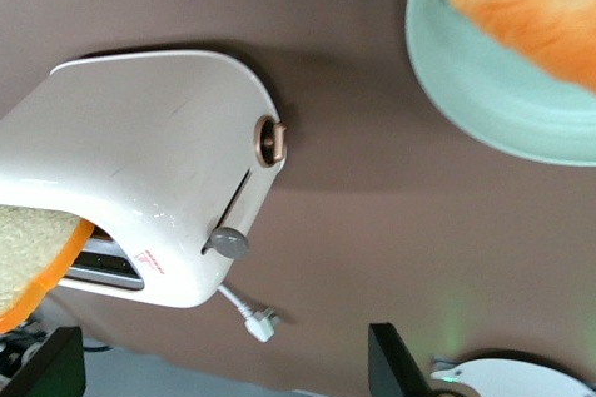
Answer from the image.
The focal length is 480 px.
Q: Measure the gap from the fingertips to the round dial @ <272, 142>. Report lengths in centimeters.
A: approx 21.7 cm
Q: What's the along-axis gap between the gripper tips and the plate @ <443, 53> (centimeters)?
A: 16.5 cm ahead.
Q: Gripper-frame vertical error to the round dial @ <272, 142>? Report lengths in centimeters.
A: The gripper's vertical error to the round dial @ <272, 142>, expressed in its own frame, is 3.6 cm up.
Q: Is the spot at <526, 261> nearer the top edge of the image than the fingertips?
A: Yes.
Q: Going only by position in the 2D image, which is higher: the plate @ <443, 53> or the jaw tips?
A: The plate @ <443, 53> is higher in the 2D image.
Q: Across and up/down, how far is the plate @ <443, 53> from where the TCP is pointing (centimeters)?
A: You'd go 12.5 cm to the right and 9.8 cm up.
